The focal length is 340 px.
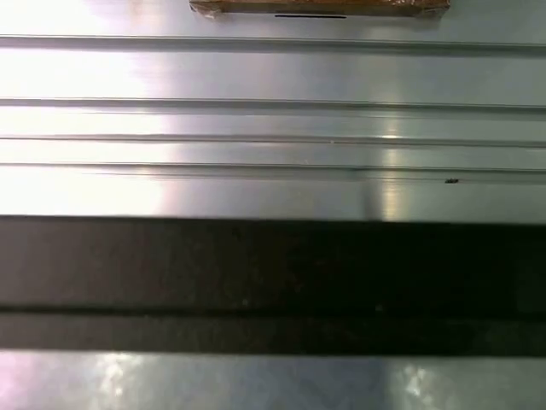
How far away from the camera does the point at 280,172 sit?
0.214 meters

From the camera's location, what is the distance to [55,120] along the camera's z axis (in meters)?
0.209

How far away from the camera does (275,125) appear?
212 mm

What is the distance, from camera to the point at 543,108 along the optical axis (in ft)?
0.693

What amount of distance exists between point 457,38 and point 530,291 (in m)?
0.163

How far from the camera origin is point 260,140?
21.3cm

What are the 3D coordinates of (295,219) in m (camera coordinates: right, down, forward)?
(0.015, 0.007, 0.215)

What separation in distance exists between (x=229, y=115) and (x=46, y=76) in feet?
0.383

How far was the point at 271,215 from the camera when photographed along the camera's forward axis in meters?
0.211

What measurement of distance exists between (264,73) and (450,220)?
149 mm

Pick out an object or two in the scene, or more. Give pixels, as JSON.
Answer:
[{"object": "dark band", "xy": [273, 283]}]

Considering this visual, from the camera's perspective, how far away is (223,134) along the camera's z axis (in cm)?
21.2

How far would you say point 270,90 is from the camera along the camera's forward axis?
0.211 m

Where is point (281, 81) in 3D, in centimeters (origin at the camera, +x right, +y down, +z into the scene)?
(0.6, -7.9, 21.1)

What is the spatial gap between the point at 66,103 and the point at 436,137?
0.765 ft
